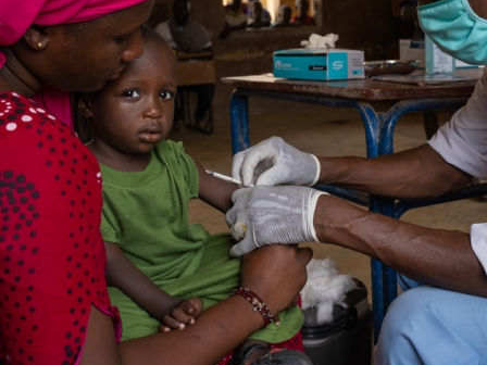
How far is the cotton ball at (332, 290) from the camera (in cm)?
161.2
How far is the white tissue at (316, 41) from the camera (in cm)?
247.7
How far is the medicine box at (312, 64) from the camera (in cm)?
218.8
